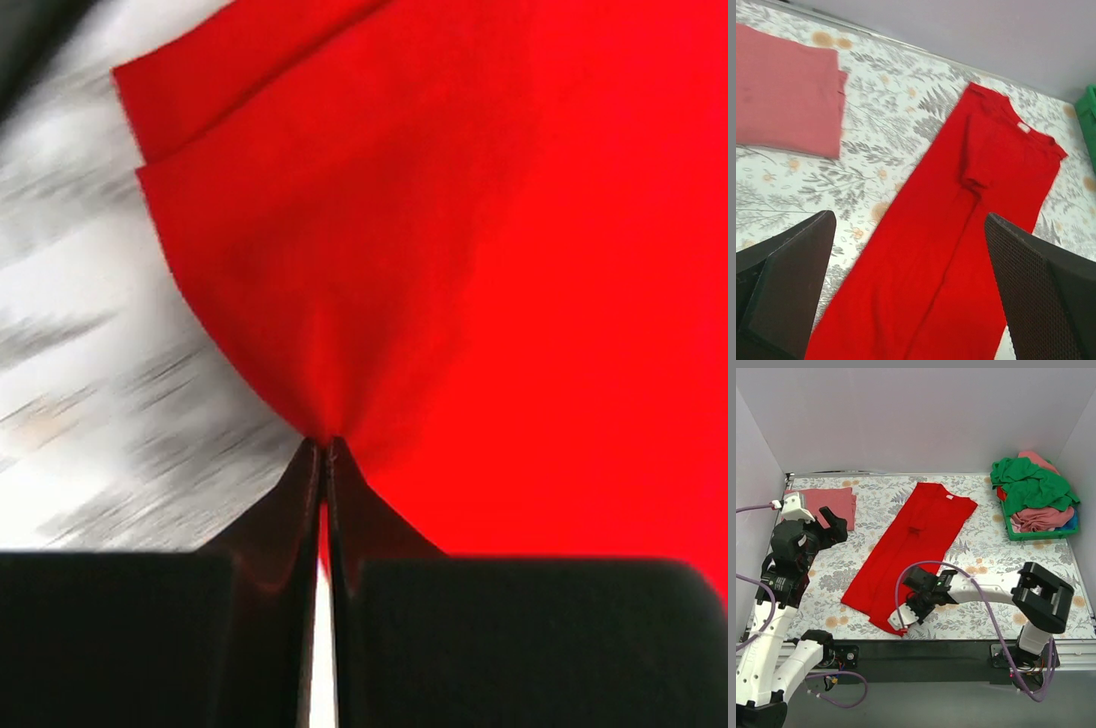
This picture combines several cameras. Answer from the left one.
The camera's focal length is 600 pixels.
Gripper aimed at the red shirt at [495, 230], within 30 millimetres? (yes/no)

No.

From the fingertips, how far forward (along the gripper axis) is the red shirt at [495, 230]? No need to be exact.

4 centimetres.

